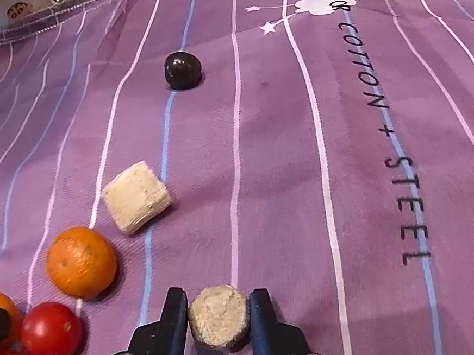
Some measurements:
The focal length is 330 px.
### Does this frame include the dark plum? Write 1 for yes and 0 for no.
1

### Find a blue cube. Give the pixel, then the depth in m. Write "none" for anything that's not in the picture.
none

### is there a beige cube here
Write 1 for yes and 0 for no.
1

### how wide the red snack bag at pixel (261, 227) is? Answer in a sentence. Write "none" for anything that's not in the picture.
none

